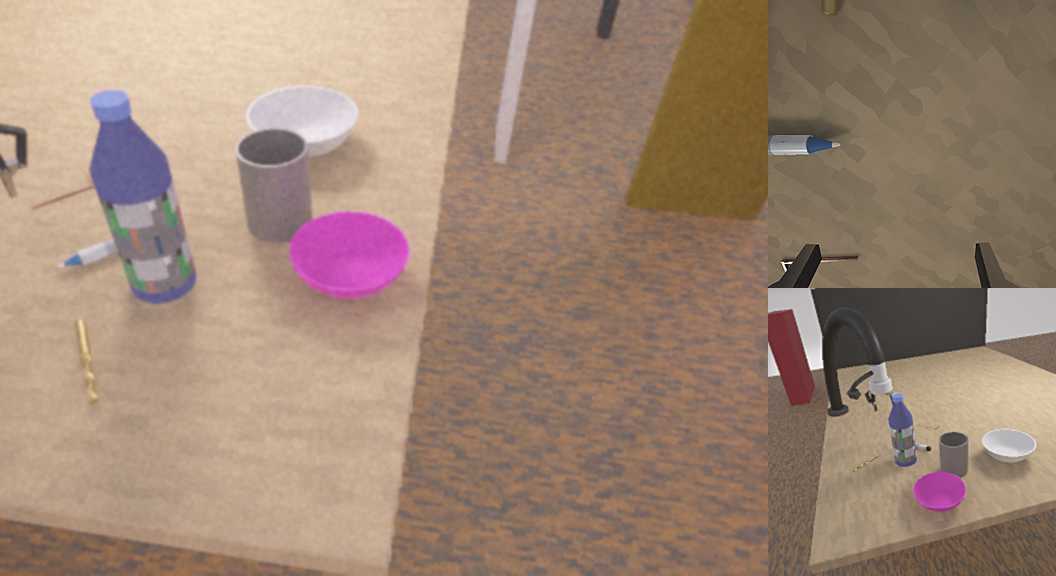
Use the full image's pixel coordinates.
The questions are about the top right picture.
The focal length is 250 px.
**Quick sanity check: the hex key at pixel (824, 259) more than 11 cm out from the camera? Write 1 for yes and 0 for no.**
1

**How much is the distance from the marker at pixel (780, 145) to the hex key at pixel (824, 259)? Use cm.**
13.1 cm.

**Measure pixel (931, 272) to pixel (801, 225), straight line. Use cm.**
13.8 cm.

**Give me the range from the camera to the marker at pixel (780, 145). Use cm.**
19.0 cm.

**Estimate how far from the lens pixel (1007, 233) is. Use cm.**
23.1 cm.

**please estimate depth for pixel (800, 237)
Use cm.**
24.5 cm.

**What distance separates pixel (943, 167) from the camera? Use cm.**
20.6 cm.

